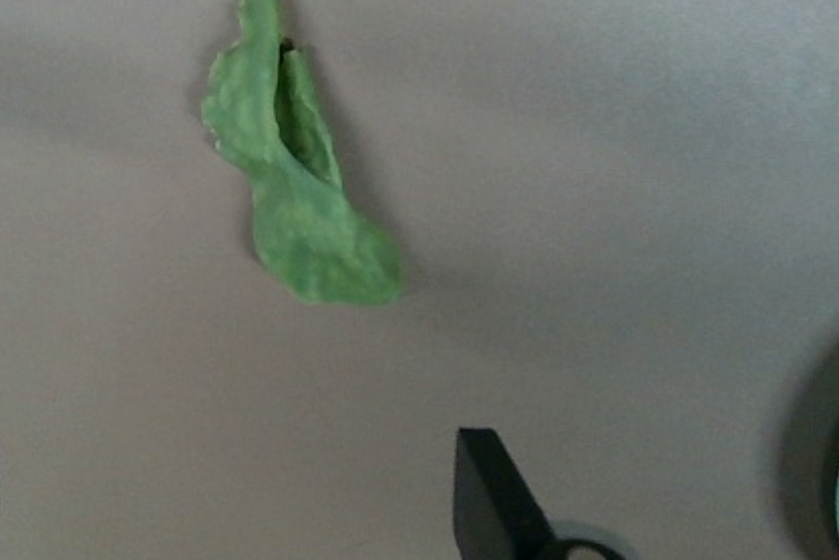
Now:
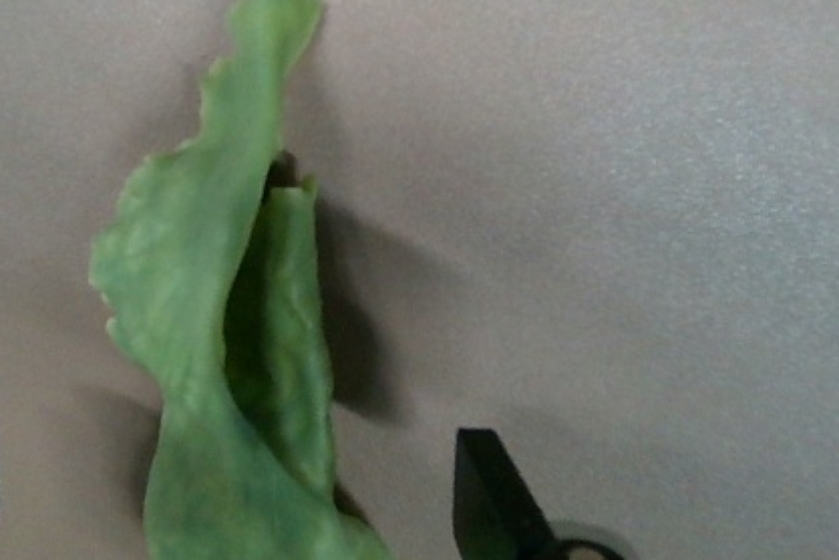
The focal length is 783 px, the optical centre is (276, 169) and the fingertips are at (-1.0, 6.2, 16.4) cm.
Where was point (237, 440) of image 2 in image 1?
[294, 168]
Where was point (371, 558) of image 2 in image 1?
[370, 220]
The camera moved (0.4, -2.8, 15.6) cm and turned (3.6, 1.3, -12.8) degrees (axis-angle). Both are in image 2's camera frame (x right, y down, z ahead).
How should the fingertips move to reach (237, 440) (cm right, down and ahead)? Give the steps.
Match in image 1: (294, 168)
Lens distortion: small
Without the rotation = (294, 168) rotated by (-3.6, -1.3, 12.8) degrees = (271, 219)
Shift in y = 219 - 440 = -221 px
Pixels from centre = 219 - 169 = 50 px
Depth = (focal length * move down - pixels from centre * move ahead) / shift = (783 * (-2.8) - 50 * 15.6) / (-221) = (-2192.4 - 780) / (-221) = -2972.4 / (-221) = 13.4 cm
Right of the camera = (x - centre x) * depth / focal length = (237 - 276) * 13.4 / 783 = -0.7 cm
Down from the camera = (y - centre y) * depth / focal length = (440 - 169) * 13.4 / 783 = 4.6 cm
From the fingertips = (right, down, depth) - fingertips = (-0.7, 4.6, 13.4) - (-1.0, 6.2, 16.4) = (0.3, -1.6, -3.0) cm
Between the fingers? no
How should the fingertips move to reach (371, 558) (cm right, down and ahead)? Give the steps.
Match in image 1: (370, 220)
Lens distortion: small
Without the rotation = (370, 220) rotated by (-3.6, -1.3, 12.8) degrees = (334, 287)
Shift in y = 287 - 558 = -271 px
Pixels from centre = 287 - 169 = 118 px
Depth = (focal length * move down - pixels from centre * move ahead) / shift = (783 * (-2.8) - 118 * 15.6) / (-271) = (-2192.4 - 1840.8) / (-271) = -4033.2 / (-271) = 14.9 cm
Right of the camera = (x - centre x) * depth / focal length = (371 - 276) * 14.9 / 783 = 1.8 cm
Down from the camera = (y - centre y) * depth / focal length = (558 - 169) * 14.9 / 783 = 7.4 cm
From the fingertips = (right, down, depth) - fingertips = (1.8, 7.4, 14.9) - (-1.0, 6.2, 16.4) = (2.8, 1.2, -1.5) cm
Between the fingers? maybe
